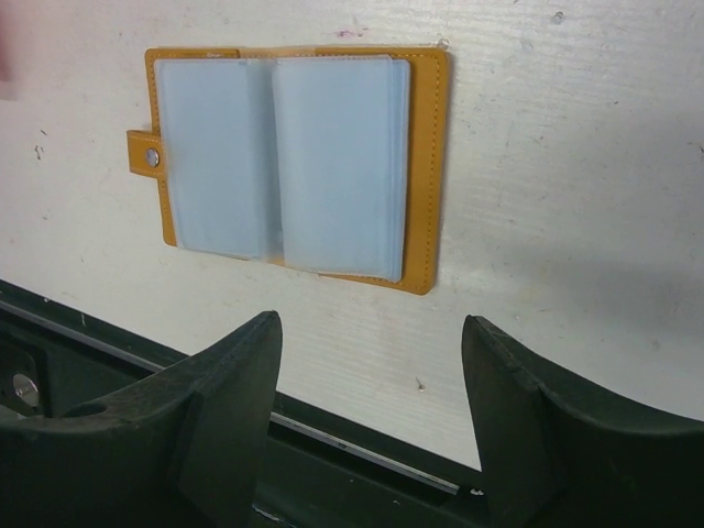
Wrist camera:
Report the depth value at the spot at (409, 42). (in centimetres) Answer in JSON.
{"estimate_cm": 19.2}

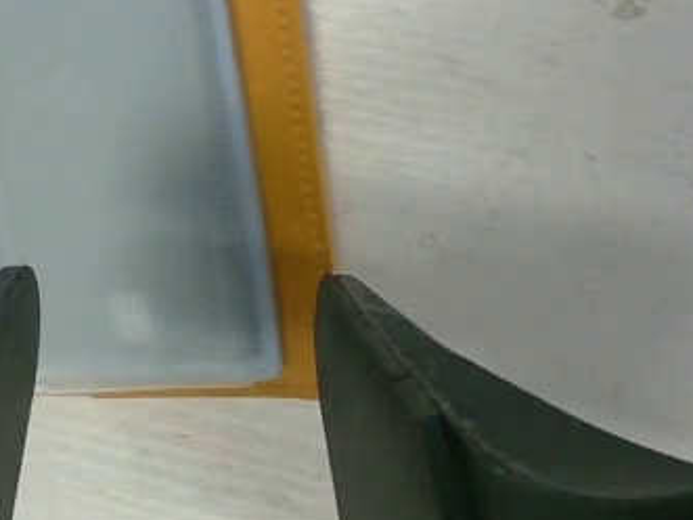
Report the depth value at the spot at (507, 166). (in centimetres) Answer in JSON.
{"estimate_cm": 17.3}

